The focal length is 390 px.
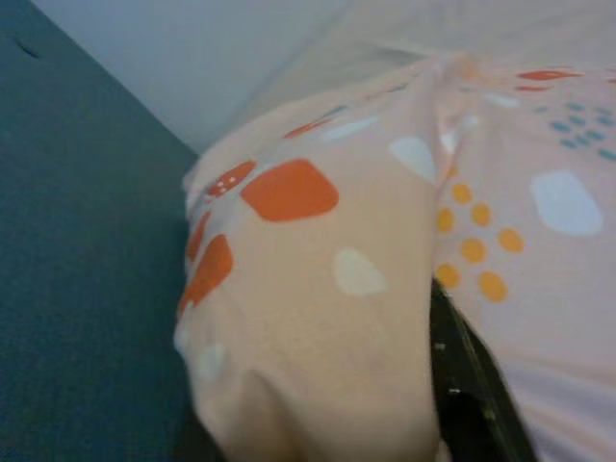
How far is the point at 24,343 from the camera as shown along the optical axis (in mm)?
188

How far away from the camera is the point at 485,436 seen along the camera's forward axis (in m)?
0.060

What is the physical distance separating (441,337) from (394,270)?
0.014 m

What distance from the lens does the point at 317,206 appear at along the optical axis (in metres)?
0.075

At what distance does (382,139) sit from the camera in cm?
9.7

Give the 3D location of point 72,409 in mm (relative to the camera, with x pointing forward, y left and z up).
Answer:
(185, 113, -85)

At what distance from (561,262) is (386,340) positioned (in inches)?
2.71

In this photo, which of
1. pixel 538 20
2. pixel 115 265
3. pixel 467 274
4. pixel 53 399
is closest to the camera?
pixel 467 274

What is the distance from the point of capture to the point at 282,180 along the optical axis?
0.084 meters

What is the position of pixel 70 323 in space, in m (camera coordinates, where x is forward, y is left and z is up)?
(0.219, 0.135, -0.053)

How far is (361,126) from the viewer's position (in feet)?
0.339

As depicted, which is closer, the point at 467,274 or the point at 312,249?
the point at 312,249

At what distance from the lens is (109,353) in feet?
0.742

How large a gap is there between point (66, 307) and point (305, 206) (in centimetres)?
21.0

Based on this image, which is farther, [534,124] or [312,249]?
[534,124]

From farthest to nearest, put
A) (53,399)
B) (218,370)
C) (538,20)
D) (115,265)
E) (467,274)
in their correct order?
1. (538,20)
2. (115,265)
3. (53,399)
4. (467,274)
5. (218,370)

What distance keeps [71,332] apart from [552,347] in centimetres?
22.8

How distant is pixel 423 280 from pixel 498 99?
12.0cm

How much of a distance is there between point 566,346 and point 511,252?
27mm

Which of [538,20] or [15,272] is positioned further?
[538,20]

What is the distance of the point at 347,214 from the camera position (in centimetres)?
7.4

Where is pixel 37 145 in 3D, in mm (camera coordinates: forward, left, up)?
(318, 224, 69)

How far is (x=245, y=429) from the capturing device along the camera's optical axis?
0.195ft
